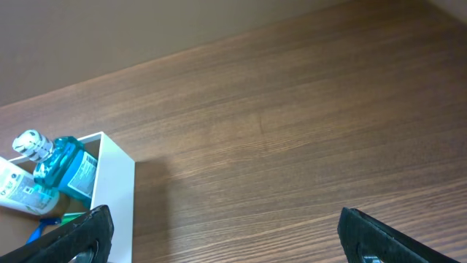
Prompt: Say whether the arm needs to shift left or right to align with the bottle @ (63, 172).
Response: Left

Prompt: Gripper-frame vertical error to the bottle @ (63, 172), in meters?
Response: Down 0.117 meters

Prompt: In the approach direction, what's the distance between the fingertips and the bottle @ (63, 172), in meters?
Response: About 0.199 meters

